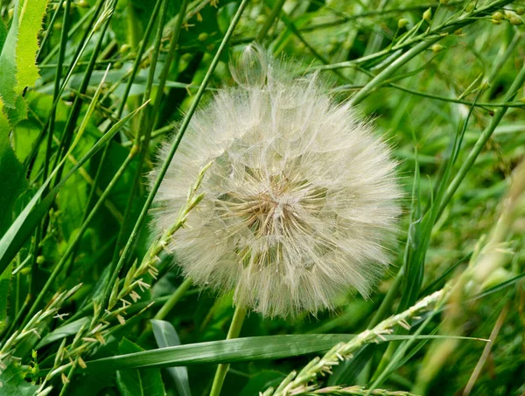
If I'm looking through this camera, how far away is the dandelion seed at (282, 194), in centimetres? 33.8 cm
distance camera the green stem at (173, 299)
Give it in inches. 14.2 in
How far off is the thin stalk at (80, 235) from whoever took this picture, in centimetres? 30.9 cm
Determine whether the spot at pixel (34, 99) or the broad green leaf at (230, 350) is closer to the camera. the broad green leaf at (230, 350)
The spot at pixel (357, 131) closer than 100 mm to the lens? no
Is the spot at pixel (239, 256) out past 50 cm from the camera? no
